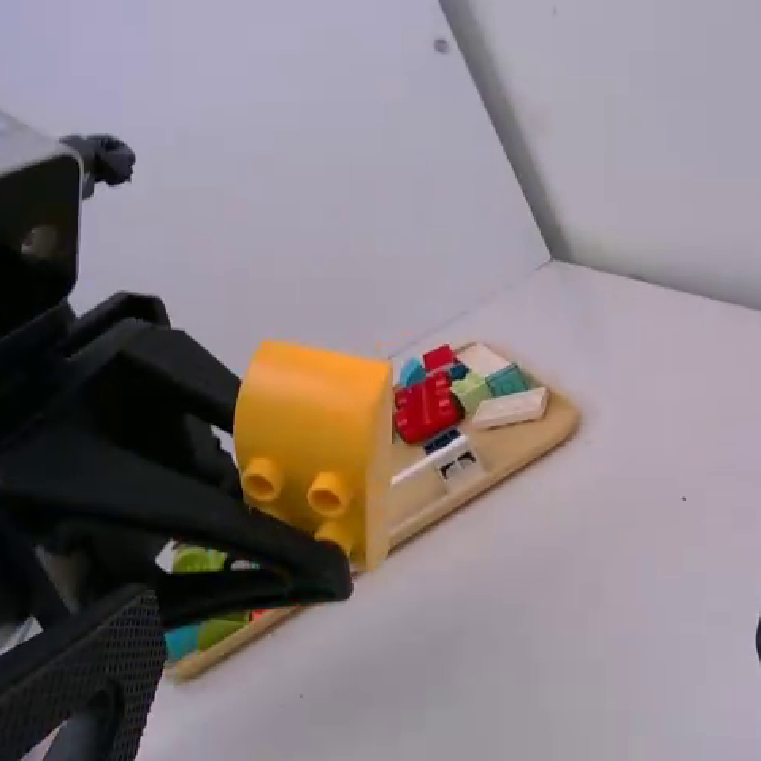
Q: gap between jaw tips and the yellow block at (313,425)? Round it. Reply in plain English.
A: From the end effector fingertips to the yellow block at (313,425) it is 2 inches.
